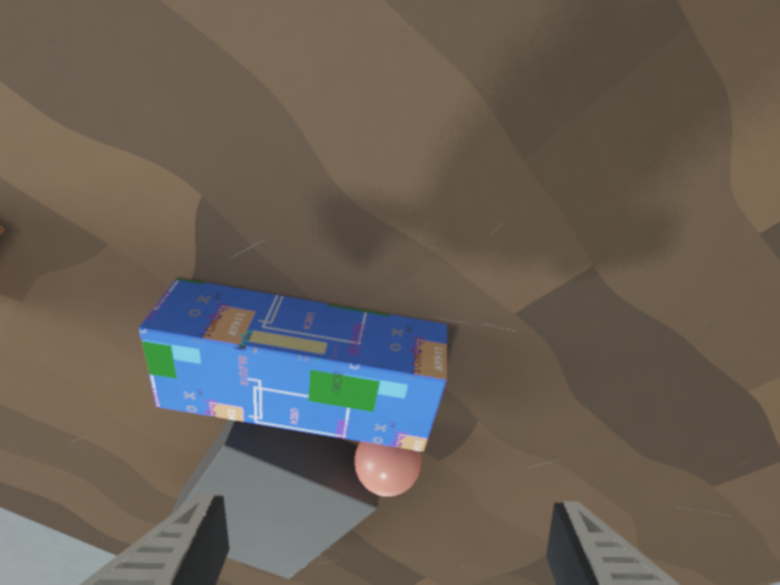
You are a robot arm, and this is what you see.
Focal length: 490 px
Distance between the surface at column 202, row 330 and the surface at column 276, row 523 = 0.163 meters
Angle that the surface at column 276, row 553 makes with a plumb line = 90 deg
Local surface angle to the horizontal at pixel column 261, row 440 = 90 deg
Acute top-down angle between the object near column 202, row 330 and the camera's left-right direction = 8 deg
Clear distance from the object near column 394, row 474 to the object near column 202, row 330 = 0.022 meters
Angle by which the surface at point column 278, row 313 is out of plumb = 0 deg
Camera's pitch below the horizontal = 52 deg
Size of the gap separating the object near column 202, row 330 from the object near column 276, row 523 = 0.029 meters
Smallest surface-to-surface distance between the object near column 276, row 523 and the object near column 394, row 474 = 0.005 meters
